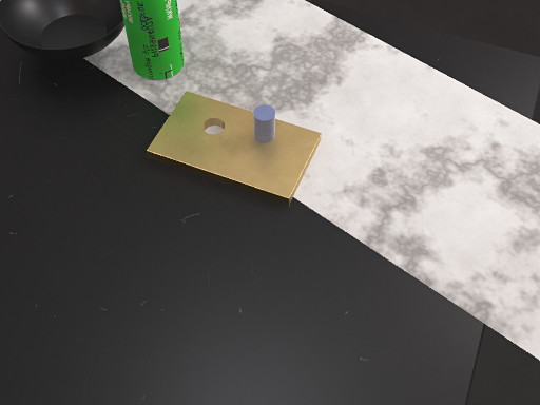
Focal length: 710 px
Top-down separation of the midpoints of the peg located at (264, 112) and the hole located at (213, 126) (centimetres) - 4.9 cm
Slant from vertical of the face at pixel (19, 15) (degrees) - 40 degrees
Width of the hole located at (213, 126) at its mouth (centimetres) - 2.1 cm
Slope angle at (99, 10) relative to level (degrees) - 39 degrees
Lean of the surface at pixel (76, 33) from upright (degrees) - 90 degrees
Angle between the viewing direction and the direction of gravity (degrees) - 36 degrees
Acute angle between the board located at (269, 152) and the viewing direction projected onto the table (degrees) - 68 degrees
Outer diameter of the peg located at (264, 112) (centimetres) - 2.0 cm
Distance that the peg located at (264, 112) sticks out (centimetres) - 3.1 cm
